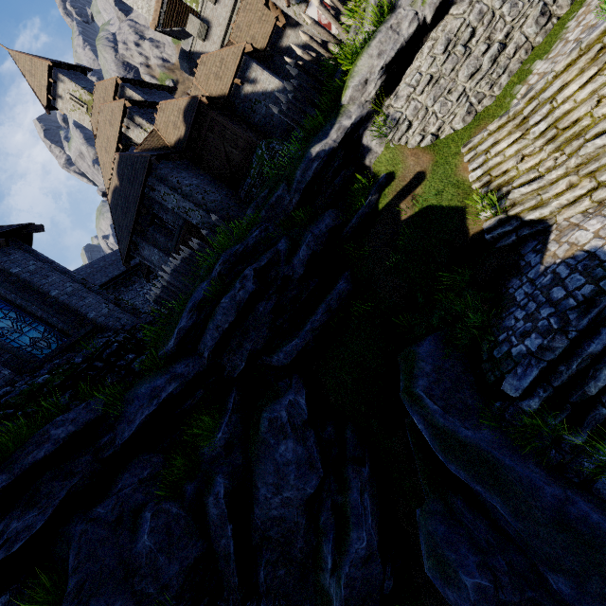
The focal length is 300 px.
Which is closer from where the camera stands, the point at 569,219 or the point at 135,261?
the point at 569,219

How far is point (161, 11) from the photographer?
117 feet

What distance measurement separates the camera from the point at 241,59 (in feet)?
56.7

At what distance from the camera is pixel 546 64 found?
7.90 meters

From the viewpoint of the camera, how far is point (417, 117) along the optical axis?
9891 millimetres

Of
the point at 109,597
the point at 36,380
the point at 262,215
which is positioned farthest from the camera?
the point at 262,215

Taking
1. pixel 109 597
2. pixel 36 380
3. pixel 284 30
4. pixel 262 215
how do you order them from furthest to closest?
pixel 284 30
pixel 262 215
pixel 36 380
pixel 109 597

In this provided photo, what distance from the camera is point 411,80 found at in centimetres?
966

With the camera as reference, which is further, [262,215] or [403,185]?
[262,215]

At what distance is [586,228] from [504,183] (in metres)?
2.66

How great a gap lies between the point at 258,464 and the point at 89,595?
413 centimetres

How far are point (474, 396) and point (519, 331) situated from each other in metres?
1.59

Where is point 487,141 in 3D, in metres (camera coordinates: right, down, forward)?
(5.17, -4.53, 8.51)

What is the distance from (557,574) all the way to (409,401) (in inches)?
117

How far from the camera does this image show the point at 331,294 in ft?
31.9

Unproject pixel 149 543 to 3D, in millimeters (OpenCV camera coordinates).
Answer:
(-3408, 5316, 6711)

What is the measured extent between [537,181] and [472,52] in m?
4.79

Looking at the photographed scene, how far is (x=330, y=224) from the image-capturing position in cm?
1052

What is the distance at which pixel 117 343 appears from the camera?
34.8 ft

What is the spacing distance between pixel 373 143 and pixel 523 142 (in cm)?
458

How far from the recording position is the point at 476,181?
28.8 ft

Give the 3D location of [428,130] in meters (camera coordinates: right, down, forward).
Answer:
(4.13, -5.69, 9.98)

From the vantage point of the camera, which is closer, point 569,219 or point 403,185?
point 569,219
